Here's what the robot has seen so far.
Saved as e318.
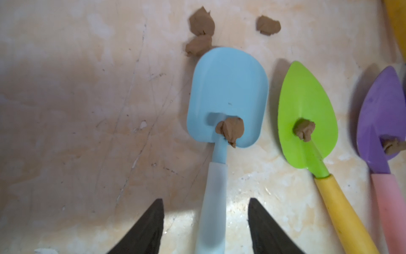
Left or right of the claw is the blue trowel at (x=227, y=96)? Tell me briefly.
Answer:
Hmm, right.
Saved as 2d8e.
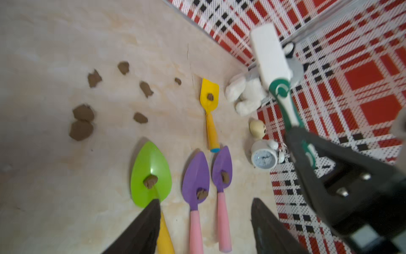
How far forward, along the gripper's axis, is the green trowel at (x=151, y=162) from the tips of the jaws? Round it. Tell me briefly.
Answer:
Around 6 inches forward.
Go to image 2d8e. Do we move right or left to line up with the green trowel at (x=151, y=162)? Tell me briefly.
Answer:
Should be left.
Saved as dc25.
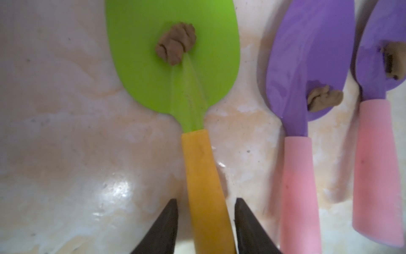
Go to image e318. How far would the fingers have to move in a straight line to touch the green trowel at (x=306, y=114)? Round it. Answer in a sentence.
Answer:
I estimate 5 inches.
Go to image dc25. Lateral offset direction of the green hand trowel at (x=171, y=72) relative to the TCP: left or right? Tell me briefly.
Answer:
Left for the green hand trowel at (x=171, y=72).
